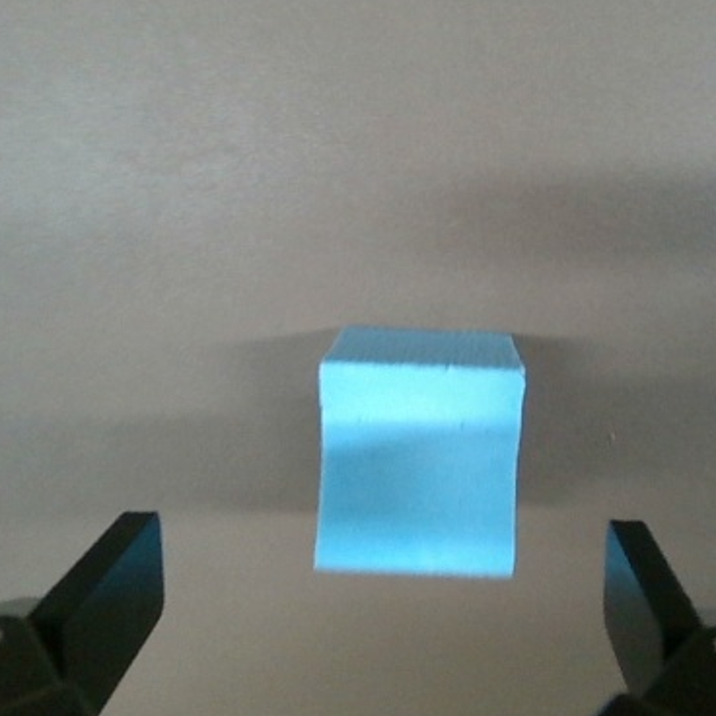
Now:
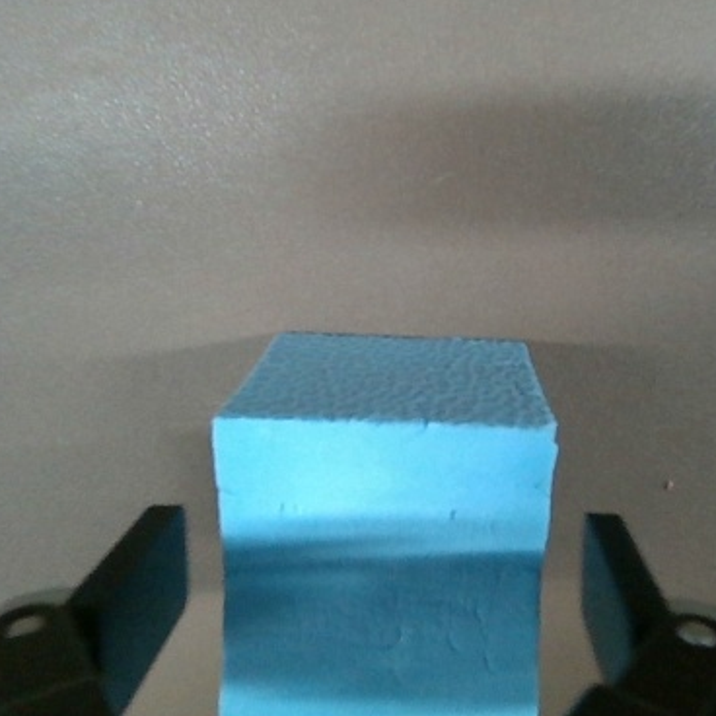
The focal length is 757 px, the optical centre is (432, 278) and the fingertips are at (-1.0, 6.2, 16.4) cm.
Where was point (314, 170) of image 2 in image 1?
[370, 217]
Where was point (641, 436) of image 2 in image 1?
[593, 402]
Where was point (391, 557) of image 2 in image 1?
[424, 448]
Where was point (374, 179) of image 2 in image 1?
[411, 224]
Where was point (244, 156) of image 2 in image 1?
[324, 207]
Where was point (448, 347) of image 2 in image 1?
[458, 335]
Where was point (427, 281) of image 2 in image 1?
[445, 292]
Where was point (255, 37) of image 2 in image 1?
[334, 130]
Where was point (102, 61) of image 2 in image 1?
[232, 144]
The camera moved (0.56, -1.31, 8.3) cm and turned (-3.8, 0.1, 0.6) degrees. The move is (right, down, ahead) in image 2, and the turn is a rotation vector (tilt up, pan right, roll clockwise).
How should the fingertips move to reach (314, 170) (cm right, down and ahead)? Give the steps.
Same point in image 1: (370, 217)
Lens distortion: small
Without the rotation = (370, 217) rotated by (3.8, -0.1, -0.6) degrees = (367, 167)
Shift in x = 367 - 314 = 53 px
Pixels from centre = 367 - 432 = -65 px
Depth = (focal length * move right - pixels from centre * move ahead) / shift = (757 * 0.56 - (-65) * 8.3) / 53 = (423.92 - (-539.5)) / 53 = 963.42 / 53 = 18.2 cm
Right of the camera = (x - centre x) * depth / focal length = (314 - 432) * 18.2 / 757 = -2.8 cm
Down from the camera = (y - centre y) * depth / focal length = (170 - 278) * 18.2 / 757 = -2.6 cm
Offset = (right, down, depth) - fingertips = (-2.8, -2.6, 18.2) - (-1.0, 6.2, 16.4) = (-1.8, -8.8, 1.8) cm
Between the fingers? no
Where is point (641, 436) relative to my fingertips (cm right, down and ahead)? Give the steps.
Same point in image 1: (593, 402)
Lens distortion: small
Without the rotation = (593, 402) rotated by (3.8, -0.1, -0.6) degrees = (591, 349)
Shift in y = 349 - 436 = -87 px
Pixels from centre = 349 - 278 = 71 px
Depth = (focal length * move down - pixels from centre * move ahead) / shift = (757 * (-1.31) - 71 * 8.3) / (-87) = (-991.67 - 589.3) / (-87) = -1580.97 / (-87) = 18.2 cm
Right of the camera = (x - centre x) * depth / focal length = (641 - 432) * 18.2 / 757 = 5.0 cm
Down from the camera = (y - centre y) * depth / focal length = (436 - 278) * 18.2 / 757 = 3.8 cm
Offset = (right, down, depth) - fingertips = (5.0, 3.8, 18.2) - (-1.0, 6.2, 16.4) = (6.0, -2.4, 1.8) cm
Between the fingers? no
